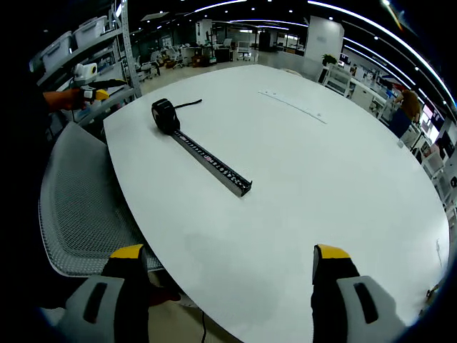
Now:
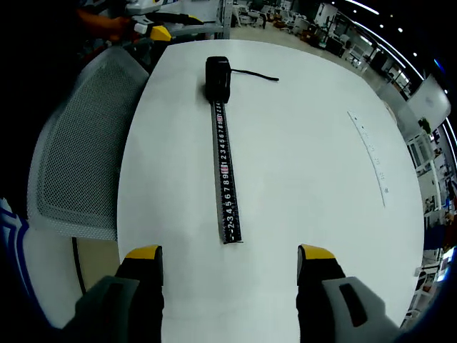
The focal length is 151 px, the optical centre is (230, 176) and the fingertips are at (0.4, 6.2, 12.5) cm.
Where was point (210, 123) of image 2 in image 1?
[179, 145]
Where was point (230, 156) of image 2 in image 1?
[207, 151]
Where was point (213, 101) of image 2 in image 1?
[171, 133]
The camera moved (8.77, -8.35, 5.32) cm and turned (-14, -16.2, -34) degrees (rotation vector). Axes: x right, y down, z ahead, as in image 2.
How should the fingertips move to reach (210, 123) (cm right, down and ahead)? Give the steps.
Same point in image 1: (179, 145)
Lens distortion: small
Corrected for the turn = (179, 145) rotated by (14, 16.2, 34) degrees = (257, 94)
Parallax in x = 257 - 210 = 47 px
Pixels from centre = 257 - 230 = 27 px
Depth = (focal length * move right - pixels from centre * move ahead) / parallax = (151 * 8.77 - 27 * 5.32) / 47 = (1324.27 - 143.64) / 47 = 1180.63 / 47 = 25.1 cm
Right of the camera ~ -3.6 cm
Down from the camera ~ -9.3 cm
Offset = (right, down, depth) - fingertips = (-3.6, -9.3, 25.1) - (0.4, 6.2, 12.5) = (-4.0, -15.5, 12.6) cm
Between the fingers? no
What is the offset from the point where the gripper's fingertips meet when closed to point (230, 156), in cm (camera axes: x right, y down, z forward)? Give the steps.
Same point in image 1: (207, 151)
Lens distortion: small
Corrected for the turn = (207, 151) rotated by (14, 16.2, 34) degrees = (279, 115)
Parallax in x = 279 - 230 = 49 px
Pixels from centre = 279 - 230 = 49 px
Depth = (focal length * move right - pixels from centre * move ahead) / parallax = (151 * 8.77 - 49 * 5.32) / 49 = (1324.27 - 260.68) / 49 = 1063.59 / 49 = 21.7 cm
Right of the camera = (x - centre x) * depth / focal length = (230 - 230) * 21.7 / 151 = 0.0 cm
Down from the camera = (y - centre y) * depth / focal length = (156 - 176) * 21.7 / 151 = -2.9 cm
Offset = (right, down, depth) - fingertips = (0.0, -2.9, 21.7) - (0.4, 6.2, 12.5) = (-0.4, -9.1, 9.2) cm
Between the fingers? no
